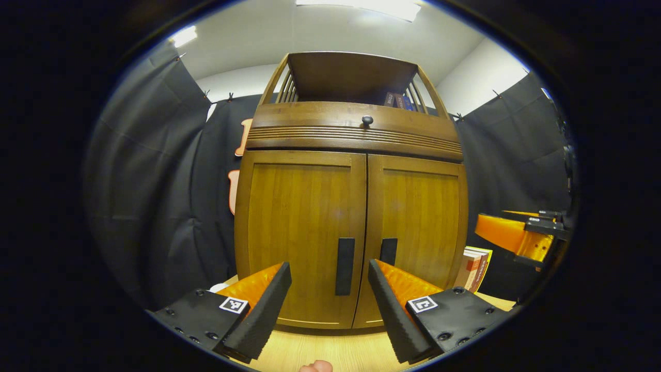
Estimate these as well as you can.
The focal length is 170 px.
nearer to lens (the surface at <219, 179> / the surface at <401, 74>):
the surface at <401, 74>
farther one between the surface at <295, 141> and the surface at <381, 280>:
the surface at <295, 141>
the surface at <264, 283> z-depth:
10 cm
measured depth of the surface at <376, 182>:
35 cm
